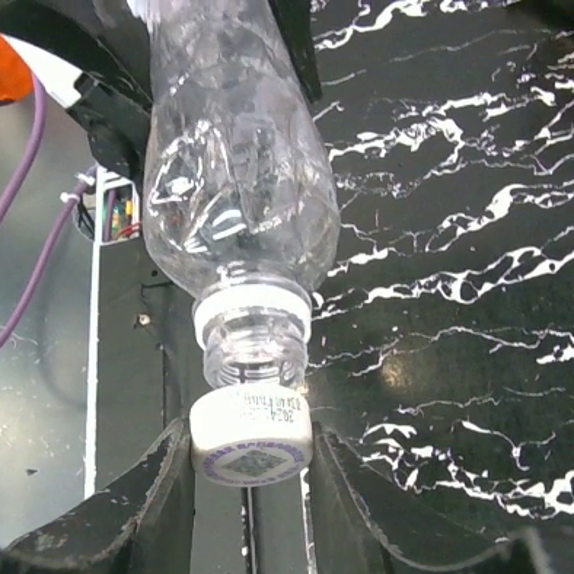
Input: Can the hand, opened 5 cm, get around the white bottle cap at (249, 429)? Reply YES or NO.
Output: YES
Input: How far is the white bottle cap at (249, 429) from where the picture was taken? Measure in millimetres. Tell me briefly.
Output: The camera sees the white bottle cap at (249, 429) at a depth of 123 mm.
